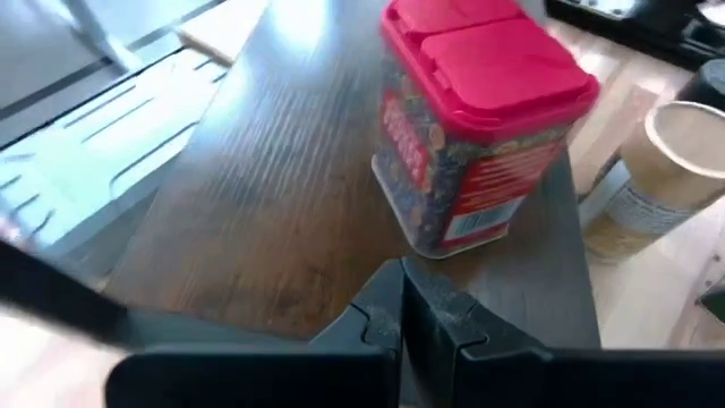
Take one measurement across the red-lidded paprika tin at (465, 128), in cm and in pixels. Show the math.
Real span ≈ 6.4 cm
Endpoints: (382, 123), (563, 135)
Span in pixels = √((563 − 382)² + (135 − 123)²) = 181 px
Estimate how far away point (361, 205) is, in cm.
17.2
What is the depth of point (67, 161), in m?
0.263
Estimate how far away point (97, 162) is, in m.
0.263
